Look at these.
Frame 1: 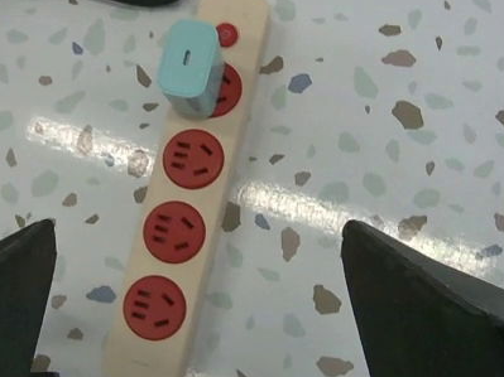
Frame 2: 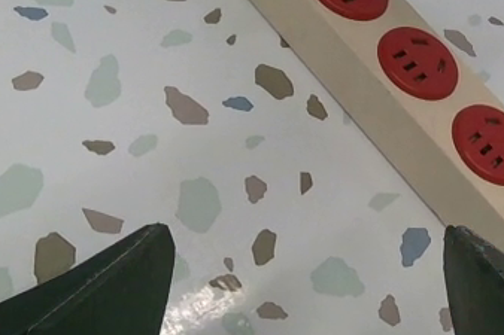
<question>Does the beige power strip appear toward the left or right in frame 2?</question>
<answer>right</answer>
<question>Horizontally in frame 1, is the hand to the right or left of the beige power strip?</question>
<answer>right</answer>
